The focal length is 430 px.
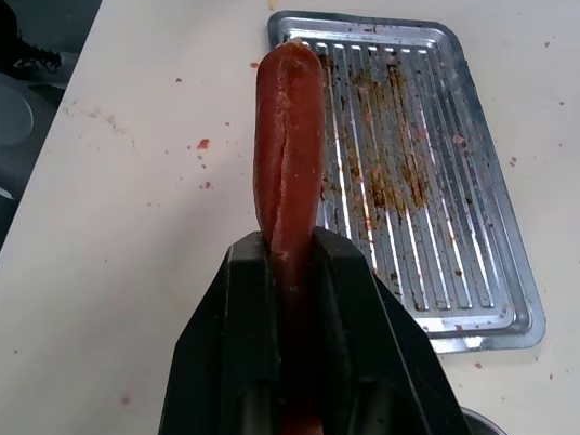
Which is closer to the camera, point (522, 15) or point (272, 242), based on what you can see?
point (272, 242)

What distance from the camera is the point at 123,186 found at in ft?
0.75

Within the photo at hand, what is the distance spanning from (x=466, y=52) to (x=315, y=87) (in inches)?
10.54

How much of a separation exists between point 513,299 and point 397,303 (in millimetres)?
199

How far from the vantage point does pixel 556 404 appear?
228 millimetres

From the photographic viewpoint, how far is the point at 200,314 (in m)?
0.07

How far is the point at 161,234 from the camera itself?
222mm

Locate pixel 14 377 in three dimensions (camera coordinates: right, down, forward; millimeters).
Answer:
(-124, 72, 186)

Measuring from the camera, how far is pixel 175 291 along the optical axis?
0.700 ft

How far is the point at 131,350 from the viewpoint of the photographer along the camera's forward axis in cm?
20.0

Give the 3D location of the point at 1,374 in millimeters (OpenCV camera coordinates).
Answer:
(-129, 71, 185)

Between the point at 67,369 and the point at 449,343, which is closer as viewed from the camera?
the point at 67,369

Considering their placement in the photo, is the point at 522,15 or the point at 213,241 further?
the point at 522,15

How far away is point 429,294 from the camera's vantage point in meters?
0.23

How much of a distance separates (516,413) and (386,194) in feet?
0.43

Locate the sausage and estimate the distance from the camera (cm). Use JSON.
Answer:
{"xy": [289, 143], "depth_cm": 8.6}

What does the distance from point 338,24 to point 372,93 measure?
5.5 centimetres

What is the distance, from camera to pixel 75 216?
0.22m
